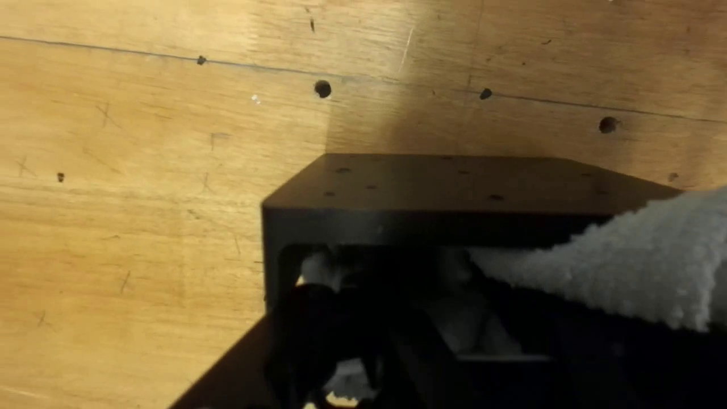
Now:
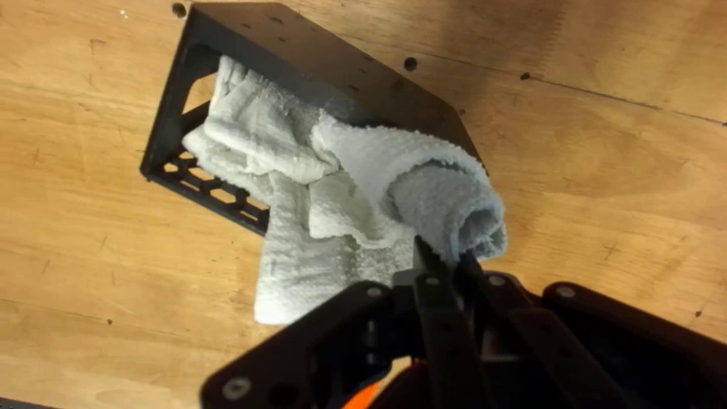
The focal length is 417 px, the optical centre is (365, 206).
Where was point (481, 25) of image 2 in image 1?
[696, 70]
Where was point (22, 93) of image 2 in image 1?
[119, 205]
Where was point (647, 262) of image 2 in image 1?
out of view
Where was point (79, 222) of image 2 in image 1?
[170, 361]
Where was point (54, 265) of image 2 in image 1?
out of view
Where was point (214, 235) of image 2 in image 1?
hidden
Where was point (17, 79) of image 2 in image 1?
[115, 189]
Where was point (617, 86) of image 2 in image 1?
out of view
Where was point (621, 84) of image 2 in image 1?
out of view
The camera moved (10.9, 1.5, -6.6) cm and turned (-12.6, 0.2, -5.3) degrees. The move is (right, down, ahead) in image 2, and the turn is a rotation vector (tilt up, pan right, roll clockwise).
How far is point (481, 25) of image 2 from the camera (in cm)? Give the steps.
In image 1: (696, 70)
Lens distortion: small
With the camera's turn undone = (696, 70) rotated by (12.6, -0.2, 5.3) degrees = (742, -5)
Shift in x = 742 - 481 = 261 px
Pixels from centre = 742 - 365 = 377 px
Depth = (focal length * move right - pixels from centre * move ahead) / shift = (417 * 10.9 - 377 * (-6.6)) / 261 = (4545.3 - (-2488.2)) / 261 = 7033.5 / 261 = 26.9 cm
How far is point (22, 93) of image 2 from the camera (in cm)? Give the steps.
In image 1: (119, 205)
Lens distortion: small
With the camera's turn undone = (119, 205) rotated by (12.6, -0.2, 5.3) degrees = (115, 88)
Shift in x = 115 - 22 = 93 px
Pixels from centre = 115 - 365 = -250 px
Depth = (focal length * move right - pixels from centre * move ahead) / shift = (417 * 10.9 - (-250) * (-6.6)) / 93 = (4545.3 - 1650) / 93 = 2895.3 / 93 = 31.1 cm
